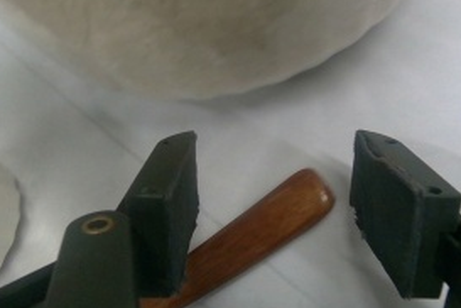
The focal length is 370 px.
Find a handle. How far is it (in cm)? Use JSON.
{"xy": [257, 234], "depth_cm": 11.1}
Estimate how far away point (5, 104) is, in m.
0.18
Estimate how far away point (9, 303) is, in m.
0.06
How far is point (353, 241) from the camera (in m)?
0.11
